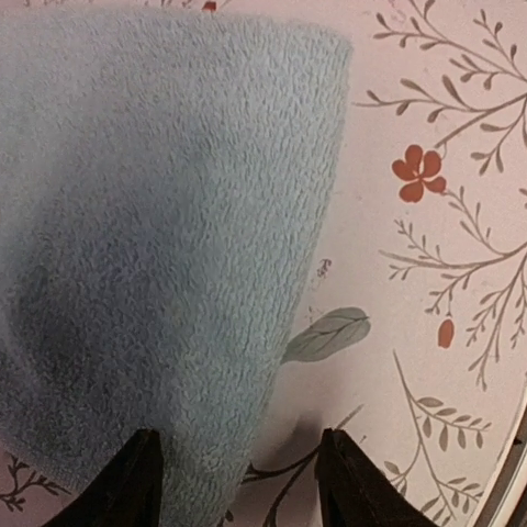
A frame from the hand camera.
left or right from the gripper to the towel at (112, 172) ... Left
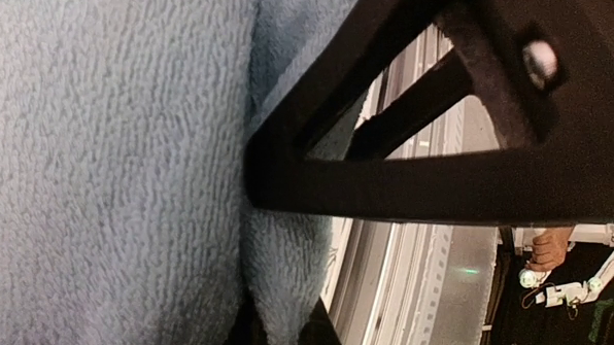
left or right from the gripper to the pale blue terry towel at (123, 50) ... Left
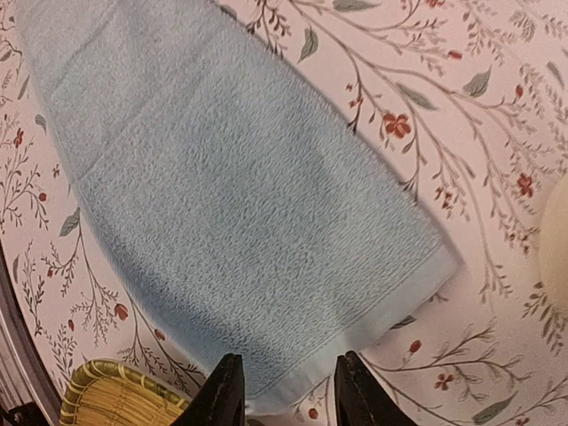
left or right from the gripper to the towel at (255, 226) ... Left
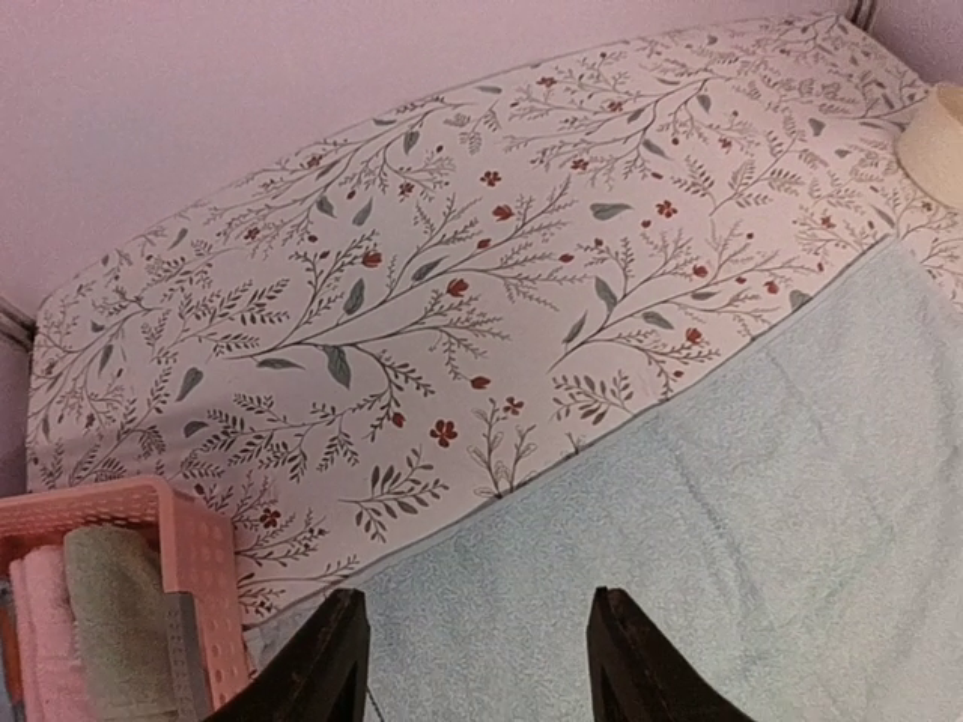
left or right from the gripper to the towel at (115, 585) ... Left
